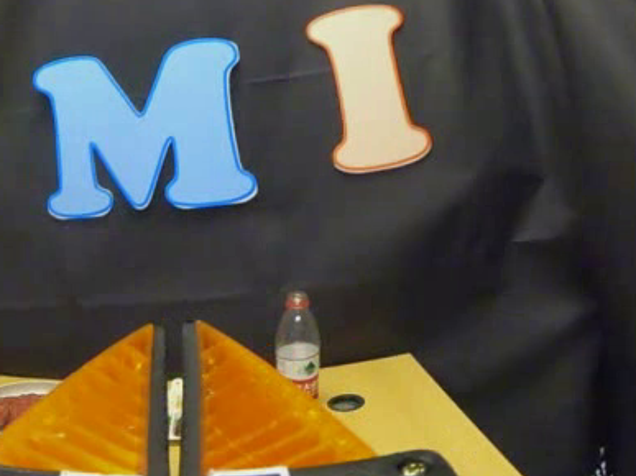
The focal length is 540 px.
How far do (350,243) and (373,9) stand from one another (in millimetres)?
442

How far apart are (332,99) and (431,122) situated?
0.571 feet

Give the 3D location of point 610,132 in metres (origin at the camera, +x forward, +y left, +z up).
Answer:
(0.704, -0.454, 0.139)

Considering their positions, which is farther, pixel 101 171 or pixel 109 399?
pixel 101 171

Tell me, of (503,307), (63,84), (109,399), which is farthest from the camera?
(503,307)

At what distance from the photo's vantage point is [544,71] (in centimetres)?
80.3

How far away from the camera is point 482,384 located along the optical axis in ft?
3.10

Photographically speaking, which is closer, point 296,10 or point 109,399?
point 109,399

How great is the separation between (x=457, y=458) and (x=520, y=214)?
1.562 ft

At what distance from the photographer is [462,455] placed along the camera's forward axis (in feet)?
1.98

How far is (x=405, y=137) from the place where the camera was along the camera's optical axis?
85.2cm

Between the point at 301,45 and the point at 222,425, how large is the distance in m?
0.81

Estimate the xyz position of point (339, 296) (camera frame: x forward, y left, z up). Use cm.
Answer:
(89.5, -3.9, -11.2)

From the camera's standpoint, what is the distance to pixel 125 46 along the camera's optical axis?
758mm

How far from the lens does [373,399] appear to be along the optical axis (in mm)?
780

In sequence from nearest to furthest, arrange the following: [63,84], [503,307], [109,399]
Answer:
[109,399], [63,84], [503,307]

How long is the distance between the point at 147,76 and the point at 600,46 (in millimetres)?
733

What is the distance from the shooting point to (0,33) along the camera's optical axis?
722mm

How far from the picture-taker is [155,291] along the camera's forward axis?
84.9 centimetres

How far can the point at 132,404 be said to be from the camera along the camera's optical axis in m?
0.10

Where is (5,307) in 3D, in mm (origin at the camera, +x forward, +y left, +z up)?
(813, 527, -168)

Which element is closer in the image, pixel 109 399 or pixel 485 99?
pixel 109 399

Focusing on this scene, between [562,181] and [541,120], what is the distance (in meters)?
0.12
